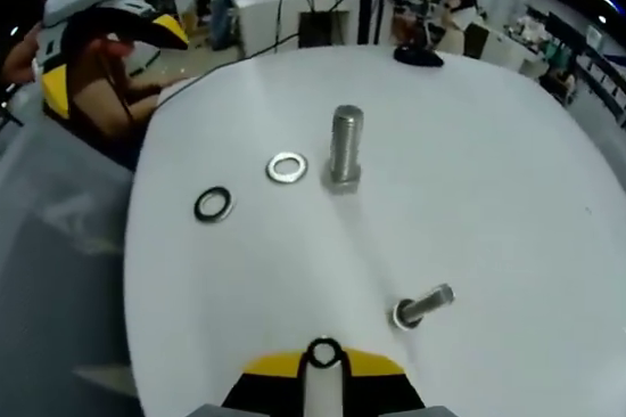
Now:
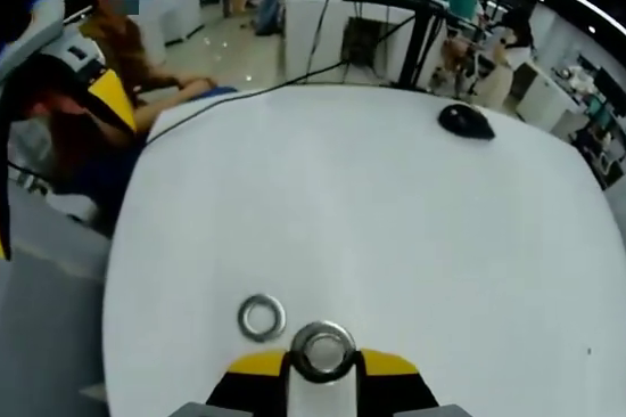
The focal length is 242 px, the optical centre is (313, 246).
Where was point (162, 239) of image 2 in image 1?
[187, 150]
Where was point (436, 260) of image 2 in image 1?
[416, 125]
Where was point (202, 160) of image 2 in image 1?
[212, 102]
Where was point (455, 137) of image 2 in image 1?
[410, 67]
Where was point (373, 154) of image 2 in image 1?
[347, 78]
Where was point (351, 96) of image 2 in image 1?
[320, 53]
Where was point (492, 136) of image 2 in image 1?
[442, 62]
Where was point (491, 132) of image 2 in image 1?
[440, 59]
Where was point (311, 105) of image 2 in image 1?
[290, 61]
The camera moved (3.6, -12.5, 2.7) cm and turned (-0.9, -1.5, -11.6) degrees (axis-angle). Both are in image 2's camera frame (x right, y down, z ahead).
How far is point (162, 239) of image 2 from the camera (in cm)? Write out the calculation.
Same point in image 1: (187, 150)
Lens distortion: too large to triangulate
Depth ≈ 19.5 cm
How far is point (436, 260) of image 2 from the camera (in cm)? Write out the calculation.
Same point in image 1: (416, 125)
Lens distortion: too large to triangulate
Depth ≈ 19.6 cm
